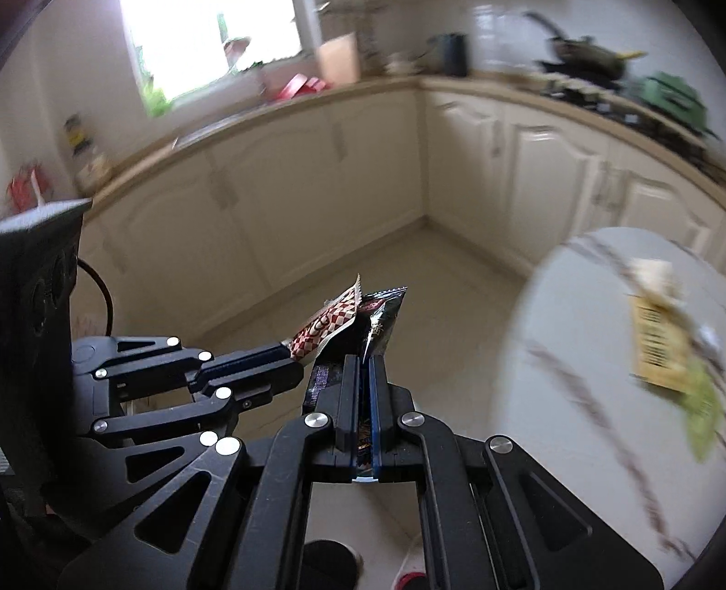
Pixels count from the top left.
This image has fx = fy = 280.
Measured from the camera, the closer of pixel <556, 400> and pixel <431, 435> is pixel <431, 435>.
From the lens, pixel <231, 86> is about 0.95 m away.
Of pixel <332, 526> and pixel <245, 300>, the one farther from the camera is pixel <245, 300>.
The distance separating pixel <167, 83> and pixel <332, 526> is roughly 1.94 m.
